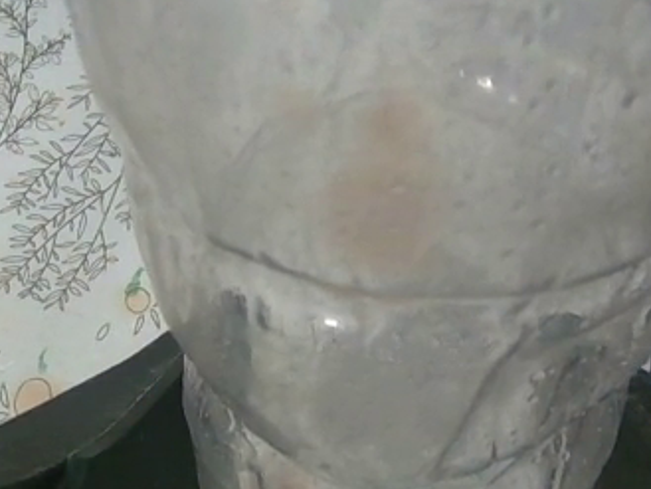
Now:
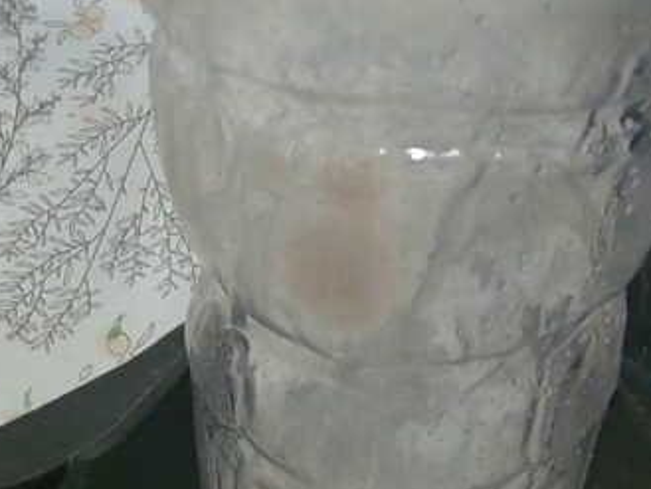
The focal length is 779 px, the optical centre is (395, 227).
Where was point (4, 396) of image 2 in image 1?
[18, 359]
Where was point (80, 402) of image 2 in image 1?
on the gripper
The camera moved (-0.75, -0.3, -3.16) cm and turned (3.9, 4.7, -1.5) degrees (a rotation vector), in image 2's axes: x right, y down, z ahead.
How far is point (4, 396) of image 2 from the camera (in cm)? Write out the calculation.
In image 1: (18, 359)
Lens distortion: small
Corrected for the turn = (18, 359) rotated by (-3.9, -4.7, 1.5) degrees = (-75, 410)
Shift in x = -75 - 4 = -79 px
Pixels from centre = -75 - 395 = -470 px
Depth = (focal length * move right - pixels from centre * move ahead) / shift = (779 * (-0.75) - (-470) * (-3.16)) / (-79) = (-584.25 - 1485.2) / (-79) = -2069.45 / (-79) = 26.2 cm
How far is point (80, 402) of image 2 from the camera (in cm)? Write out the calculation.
In image 1: it moves with the camera, so can't triangulate
Estimated depth: about 9.4 cm
